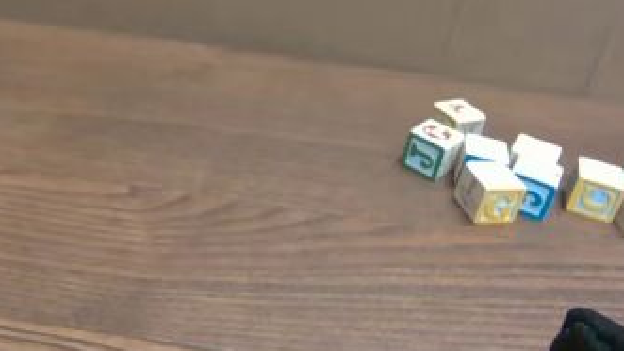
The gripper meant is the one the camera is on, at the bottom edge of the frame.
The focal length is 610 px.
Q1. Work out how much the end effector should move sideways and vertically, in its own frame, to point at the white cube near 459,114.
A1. right 18.3 cm, down 12.9 cm

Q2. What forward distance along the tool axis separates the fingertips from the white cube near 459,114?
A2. about 36.3 cm

